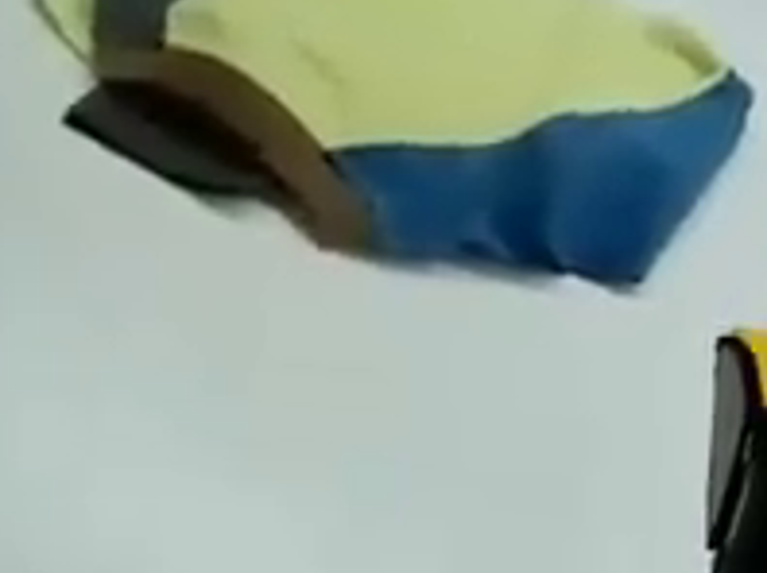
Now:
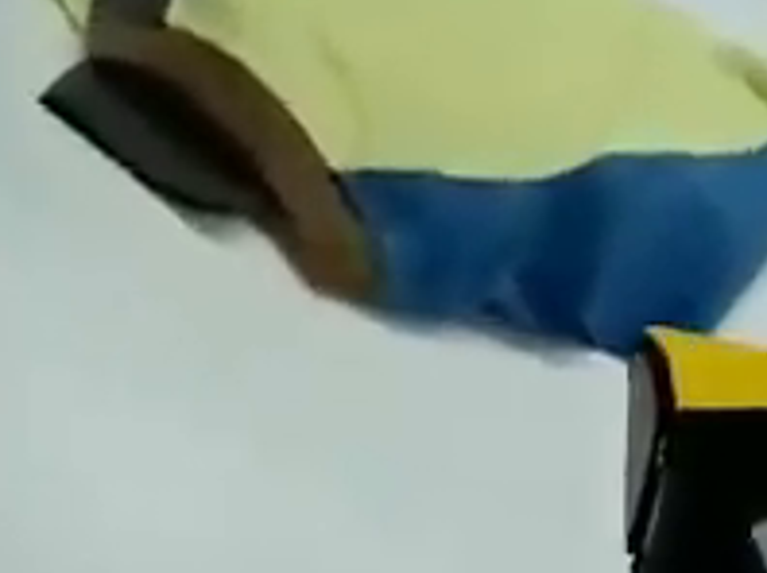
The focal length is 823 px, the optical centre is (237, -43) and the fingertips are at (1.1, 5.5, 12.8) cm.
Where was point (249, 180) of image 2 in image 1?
[256, 167]
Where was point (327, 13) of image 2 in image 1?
[301, 23]
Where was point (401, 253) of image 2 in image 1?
[389, 211]
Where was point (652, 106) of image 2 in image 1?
[590, 75]
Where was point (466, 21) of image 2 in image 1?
[421, 19]
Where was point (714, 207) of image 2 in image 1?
[651, 153]
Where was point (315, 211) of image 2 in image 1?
[314, 185]
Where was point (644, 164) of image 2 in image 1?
[587, 122]
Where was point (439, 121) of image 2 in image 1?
[408, 102]
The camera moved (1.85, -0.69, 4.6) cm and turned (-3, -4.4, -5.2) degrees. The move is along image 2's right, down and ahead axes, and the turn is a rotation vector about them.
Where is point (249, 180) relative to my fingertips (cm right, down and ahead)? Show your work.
Same point in image 1: (256, 167)
Lens distortion: small
With the camera's turn undone = (256, 167) rotated by (3, 4.4, 5.2) degrees = (302, 126)
Disparity in y = 126 - 180 = -54 px
Pixels from centre = 126 - (-43) = 169 px
Depth = (focal length * move down - pixels from centre * move ahead) / disparity = (823 * (-0.69) - 169 * 4.6) / (-54) = (-567.87 - 777.4) / (-54) = -1345.27 / (-54) = 24.9 cm
Right of the camera ~ 0.4 cm
Down from the camera ~ 6.9 cm
Offset = (right, down, depth) - fingertips = (0.4, 6.9, 24.9) - (1.1, 5.5, 12.8) = (-0.7, 1.4, 12.1) cm
Between the fingers? no
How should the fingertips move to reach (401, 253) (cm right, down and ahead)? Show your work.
Same point in image 1: (389, 211)
Lens distortion: significant, but it mostly cancels in the depth
With the camera's turn undone = (389, 211) rotated by (3, 4.4, 5.2) degrees = (431, 184)
Disparity in y = 184 - 253 = -69 px
Pixels from centre = 184 - (-43) = 227 px
Depth = (focal length * move down - pixels from centre * move ahead) / disparity = (823 * (-0.69) - 227 * 4.6) / (-69) = (-567.87 - 1044.2) / (-69) = -1612.07 / (-69) = 23.4 cm
Right of the camera ~ 4.9 cm
Down from the camera ~ 8.9 cm
Offset = (right, down, depth) - fingertips = (4.9, 8.9, 23.4) - (1.1, 5.5, 12.8) = (3.8, 3.4, 10.6) cm
Between the fingers? no
